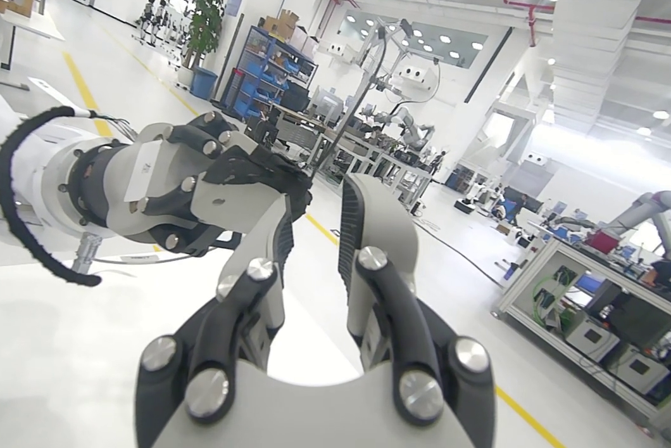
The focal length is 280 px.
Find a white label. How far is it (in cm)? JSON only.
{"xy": [146, 158], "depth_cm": 17.4}
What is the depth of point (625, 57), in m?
4.066
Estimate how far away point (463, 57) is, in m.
6.161
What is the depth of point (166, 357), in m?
0.065
